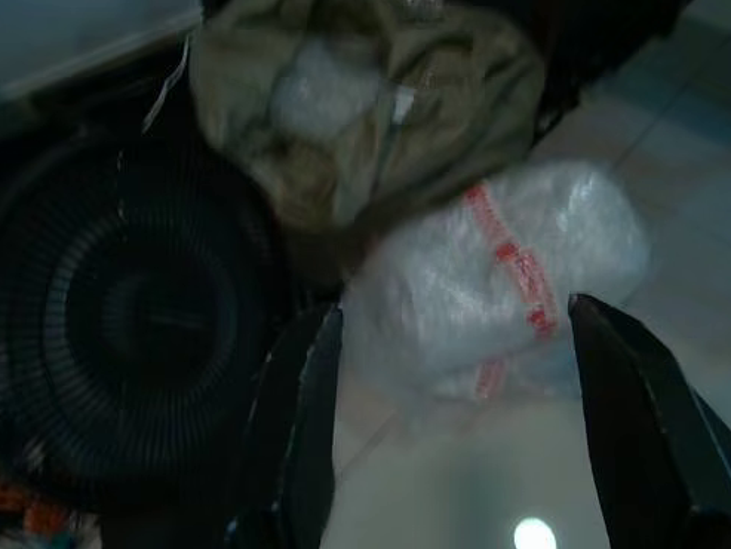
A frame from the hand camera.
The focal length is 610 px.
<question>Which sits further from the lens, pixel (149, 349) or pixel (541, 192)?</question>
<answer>pixel (541, 192)</answer>
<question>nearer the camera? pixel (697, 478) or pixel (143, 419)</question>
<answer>pixel (697, 478)</answer>
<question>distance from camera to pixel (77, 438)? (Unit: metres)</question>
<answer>0.525</answer>
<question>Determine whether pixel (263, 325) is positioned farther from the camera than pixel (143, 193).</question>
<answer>Yes</answer>
